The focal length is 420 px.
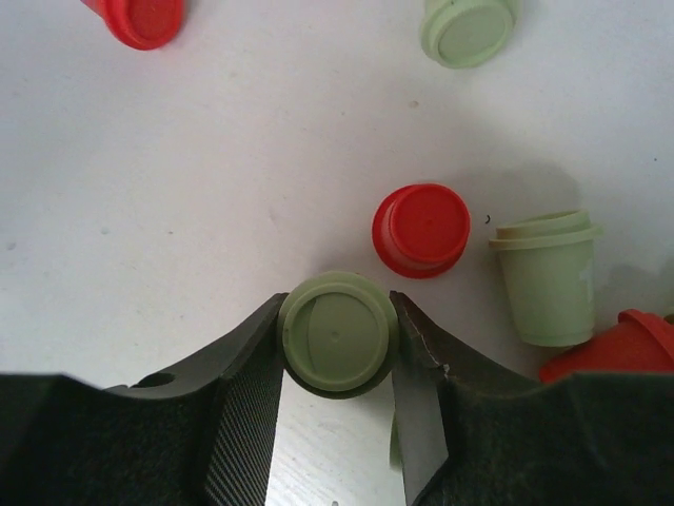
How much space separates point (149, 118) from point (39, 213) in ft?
0.22

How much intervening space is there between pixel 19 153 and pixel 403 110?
0.577ft

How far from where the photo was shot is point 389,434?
0.16 metres

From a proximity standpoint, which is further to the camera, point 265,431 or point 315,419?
point 315,419

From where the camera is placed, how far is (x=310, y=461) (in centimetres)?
16.4

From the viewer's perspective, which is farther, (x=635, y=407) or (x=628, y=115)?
(x=628, y=115)

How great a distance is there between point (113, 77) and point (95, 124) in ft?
0.08

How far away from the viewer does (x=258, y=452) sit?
0.09 meters

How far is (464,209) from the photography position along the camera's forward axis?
0.407 ft

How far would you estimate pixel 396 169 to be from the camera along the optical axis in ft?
0.56

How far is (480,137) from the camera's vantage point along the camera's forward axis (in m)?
0.17

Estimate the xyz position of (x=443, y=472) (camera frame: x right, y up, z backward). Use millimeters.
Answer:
(17, -35, -67)

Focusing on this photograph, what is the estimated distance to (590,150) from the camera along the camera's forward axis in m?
0.16

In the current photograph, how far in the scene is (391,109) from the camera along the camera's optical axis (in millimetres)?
173

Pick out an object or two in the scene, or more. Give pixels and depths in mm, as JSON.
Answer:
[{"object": "green capsule", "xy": [337, 335], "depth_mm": 120}]

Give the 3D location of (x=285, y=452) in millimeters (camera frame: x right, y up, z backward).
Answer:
(-22, -79, -165)

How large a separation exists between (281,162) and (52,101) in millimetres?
114

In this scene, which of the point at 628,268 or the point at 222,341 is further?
the point at 628,268
